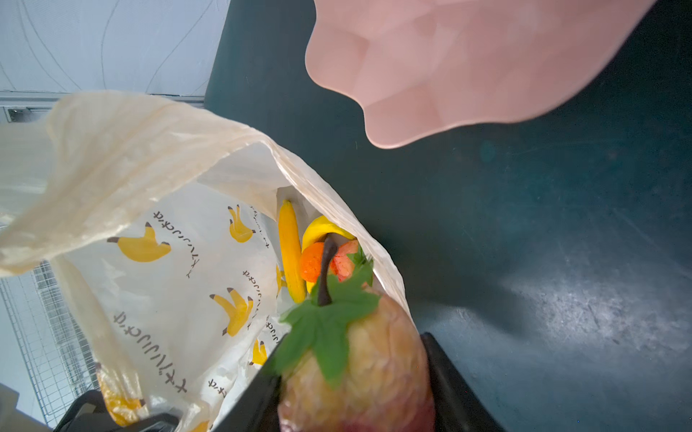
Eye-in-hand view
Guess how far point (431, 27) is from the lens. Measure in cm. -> 18.0 centimetres
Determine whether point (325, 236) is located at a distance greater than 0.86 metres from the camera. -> no
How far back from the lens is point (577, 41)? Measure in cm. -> 9.8 centimetres
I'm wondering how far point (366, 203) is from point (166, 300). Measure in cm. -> 22.7 centimetres
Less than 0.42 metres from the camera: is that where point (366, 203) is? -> yes
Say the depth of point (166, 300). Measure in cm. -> 23.7 centimetres
